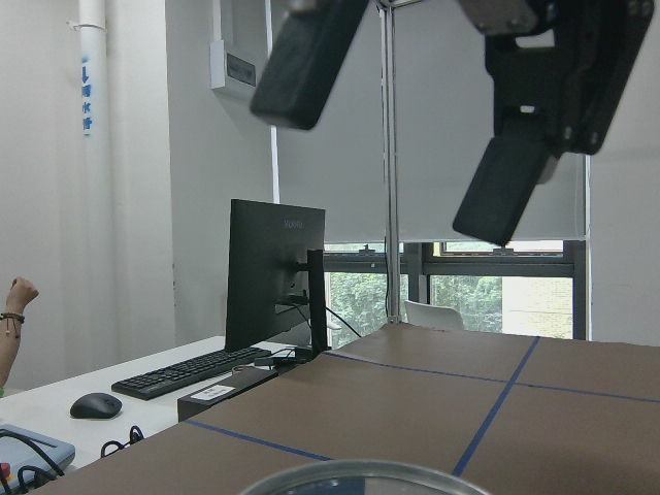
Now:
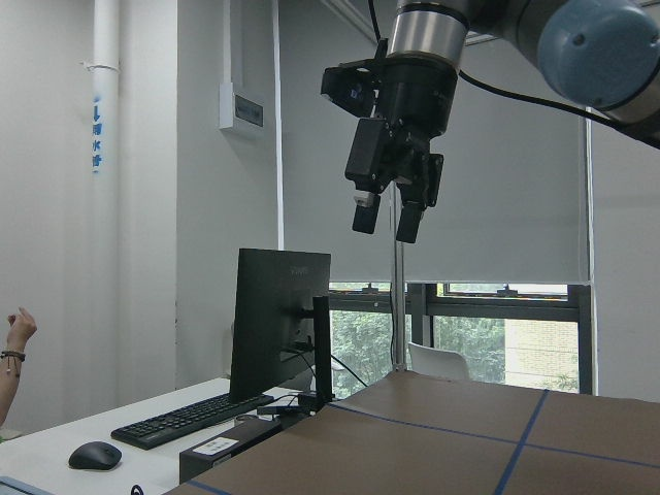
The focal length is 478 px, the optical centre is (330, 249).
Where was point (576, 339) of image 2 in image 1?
[571, 296]
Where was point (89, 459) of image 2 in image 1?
[90, 408]
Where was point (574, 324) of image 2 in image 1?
[570, 281]
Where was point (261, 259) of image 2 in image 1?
[253, 211]
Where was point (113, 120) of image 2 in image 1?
[103, 81]
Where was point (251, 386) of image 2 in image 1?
[245, 337]
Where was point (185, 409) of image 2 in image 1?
[183, 364]
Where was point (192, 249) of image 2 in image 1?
[187, 211]
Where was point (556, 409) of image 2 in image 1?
[547, 353]
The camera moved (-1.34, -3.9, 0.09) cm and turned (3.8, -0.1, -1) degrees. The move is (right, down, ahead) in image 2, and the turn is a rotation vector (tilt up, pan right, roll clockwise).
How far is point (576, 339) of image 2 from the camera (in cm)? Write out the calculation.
Match in image 1: (571, 296)
Lens distortion: small
With the camera's turn undone = (571, 296) rotated by (-3.8, 0.1, 1) degrees = (573, 333)
Disparity in y = 333 - 339 = -6 px, too small to triangulate
Depth by eye ≈ 242.5 cm
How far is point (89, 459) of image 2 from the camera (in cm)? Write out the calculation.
Match in image 1: (90, 408)
Lens distortion: small
With the camera's turn undone = (90, 408) rotated by (-3.8, 0.1, 1) degrees = (82, 440)
Disparity in y = 440 - 459 = -19 px
Pixels from centre = 440 - 249 = 191 px
Depth = (focal length * move down - pixels from centre * move ahead) / disparity = (478 * (-3.9) - 191 * 0.09) / (-19) = (-1864.2 - 17.19) / (-19) = -1881.39 / (-19) = 99.0 cm
